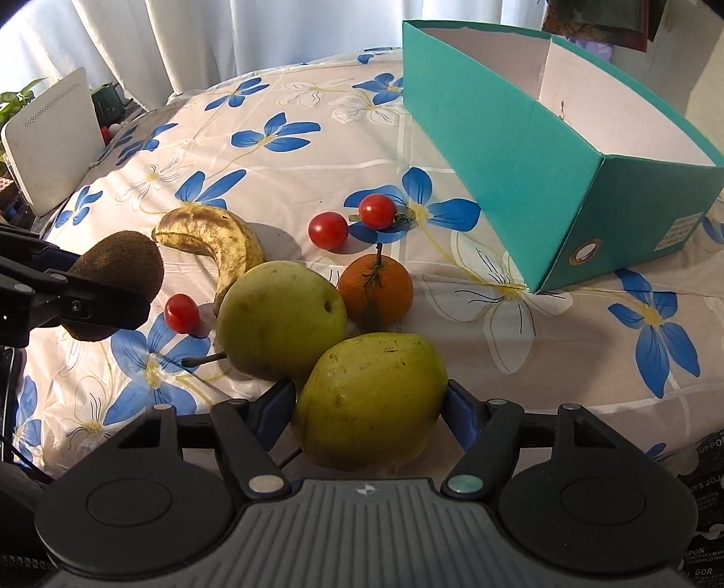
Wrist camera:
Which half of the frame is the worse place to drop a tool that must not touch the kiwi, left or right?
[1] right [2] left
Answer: [2]
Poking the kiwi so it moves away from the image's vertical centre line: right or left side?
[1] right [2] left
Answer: [1]
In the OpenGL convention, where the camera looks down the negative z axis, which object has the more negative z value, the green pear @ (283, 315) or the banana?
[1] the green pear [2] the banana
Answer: [2]
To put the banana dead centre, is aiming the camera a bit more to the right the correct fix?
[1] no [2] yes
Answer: [1]
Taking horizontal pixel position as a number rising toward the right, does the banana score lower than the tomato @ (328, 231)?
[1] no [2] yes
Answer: [2]
